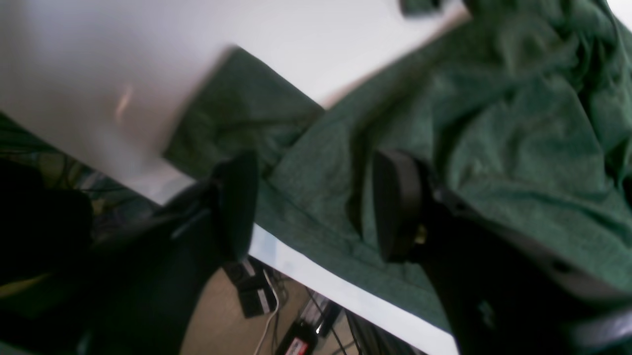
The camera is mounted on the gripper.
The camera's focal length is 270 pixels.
The depth at the spot at pixel (615, 277) is 0.228 meters.
Looking through the camera, the spot at pixel (469, 137) is about 0.216 meters away.
Between the spot at pixel (541, 172) and the spot at pixel (117, 173), the one more in the foreground is the spot at pixel (117, 173).
The distance from the spot at pixel (615, 277) to the spot at pixel (469, 137) is 0.182 meters.
The camera is separated from the spot at pixel (279, 191) by 0.202 meters.
The distance from the camera to the spot at pixel (298, 63) is 0.206 meters.
